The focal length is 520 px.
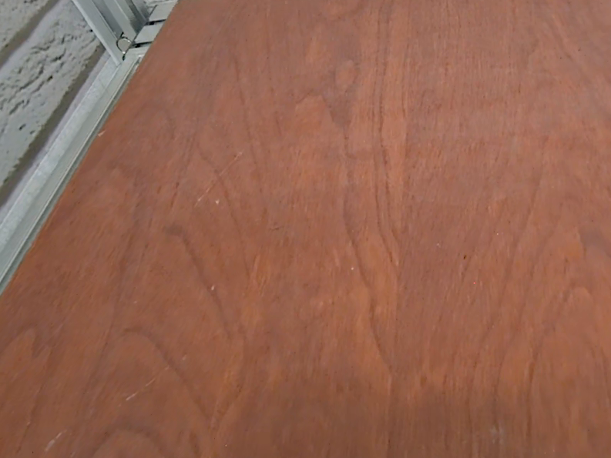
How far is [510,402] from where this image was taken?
0.527 ft

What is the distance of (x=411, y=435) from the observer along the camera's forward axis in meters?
0.169

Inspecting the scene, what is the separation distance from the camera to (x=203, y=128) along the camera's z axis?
319 millimetres

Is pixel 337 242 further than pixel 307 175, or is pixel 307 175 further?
pixel 307 175

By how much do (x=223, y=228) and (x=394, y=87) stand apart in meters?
0.113

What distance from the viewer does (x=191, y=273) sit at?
0.252 m

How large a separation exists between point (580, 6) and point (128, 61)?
0.323m

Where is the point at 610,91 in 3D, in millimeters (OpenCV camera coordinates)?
(149, -64, 225)

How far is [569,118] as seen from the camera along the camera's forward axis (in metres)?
0.224

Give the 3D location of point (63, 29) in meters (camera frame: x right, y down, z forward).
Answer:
(-0.166, -0.137, 0.439)

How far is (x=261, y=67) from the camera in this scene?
1.109 feet

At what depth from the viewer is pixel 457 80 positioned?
269mm

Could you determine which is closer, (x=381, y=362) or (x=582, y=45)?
(x=381, y=362)

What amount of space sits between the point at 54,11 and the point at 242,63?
0.552ft

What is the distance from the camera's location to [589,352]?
0.158m

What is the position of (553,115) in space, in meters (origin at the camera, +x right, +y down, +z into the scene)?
(0.119, -0.052, 0.228)

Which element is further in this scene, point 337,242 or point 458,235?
point 337,242

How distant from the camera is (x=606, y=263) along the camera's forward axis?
0.570 ft

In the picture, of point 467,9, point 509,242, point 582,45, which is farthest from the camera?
point 467,9

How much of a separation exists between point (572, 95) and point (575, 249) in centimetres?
9.1

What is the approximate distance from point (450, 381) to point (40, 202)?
0.274 m

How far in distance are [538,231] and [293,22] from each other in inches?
9.06

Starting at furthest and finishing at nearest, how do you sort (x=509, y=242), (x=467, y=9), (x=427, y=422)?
(x=467, y=9) > (x=509, y=242) > (x=427, y=422)
